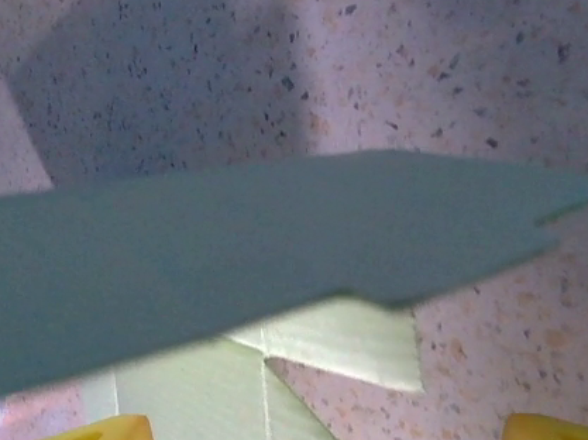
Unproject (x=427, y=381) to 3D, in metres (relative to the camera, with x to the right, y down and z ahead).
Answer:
(0.035, 0.042, 0.140)

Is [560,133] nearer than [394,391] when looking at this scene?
Yes

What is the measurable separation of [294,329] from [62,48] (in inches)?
6.75

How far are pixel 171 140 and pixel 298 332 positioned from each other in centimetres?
8.6

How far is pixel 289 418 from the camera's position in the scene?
0.578 ft

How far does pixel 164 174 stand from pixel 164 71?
0.122 ft

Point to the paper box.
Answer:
(217,261)

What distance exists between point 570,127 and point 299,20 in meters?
0.081

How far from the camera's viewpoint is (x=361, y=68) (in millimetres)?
145

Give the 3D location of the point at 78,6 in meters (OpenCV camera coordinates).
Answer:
(-0.090, -0.090, 0.237)

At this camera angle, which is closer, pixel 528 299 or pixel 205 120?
pixel 528 299

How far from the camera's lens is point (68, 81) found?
25.1cm

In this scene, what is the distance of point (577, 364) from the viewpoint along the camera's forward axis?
0.376 ft

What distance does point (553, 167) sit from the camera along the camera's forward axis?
114 millimetres

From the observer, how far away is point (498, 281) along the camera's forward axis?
12.5 cm

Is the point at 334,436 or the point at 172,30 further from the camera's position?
the point at 172,30

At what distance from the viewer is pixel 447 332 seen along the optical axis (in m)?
0.135

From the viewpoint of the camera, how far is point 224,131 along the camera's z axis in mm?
183
